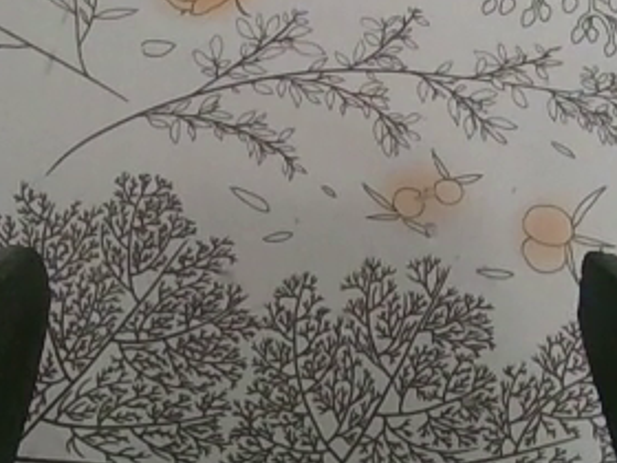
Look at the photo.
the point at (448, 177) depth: 186 mm
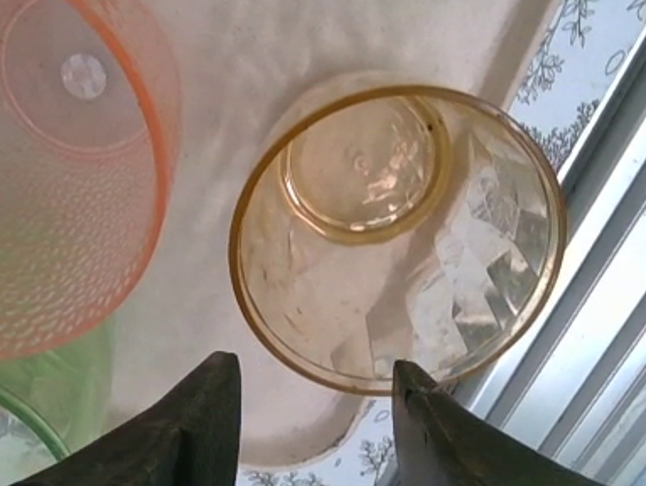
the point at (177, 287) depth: 230 mm
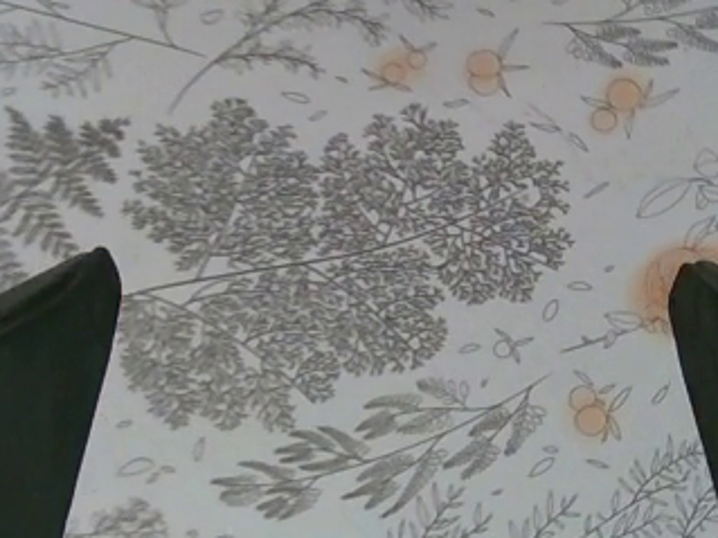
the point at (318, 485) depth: 294 mm
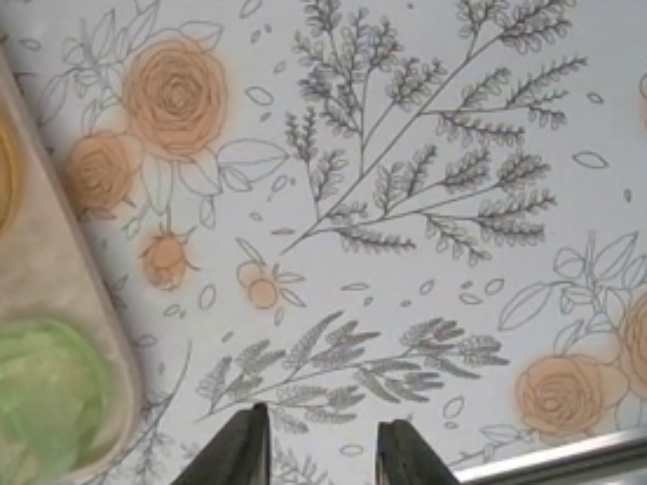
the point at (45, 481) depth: 294 mm
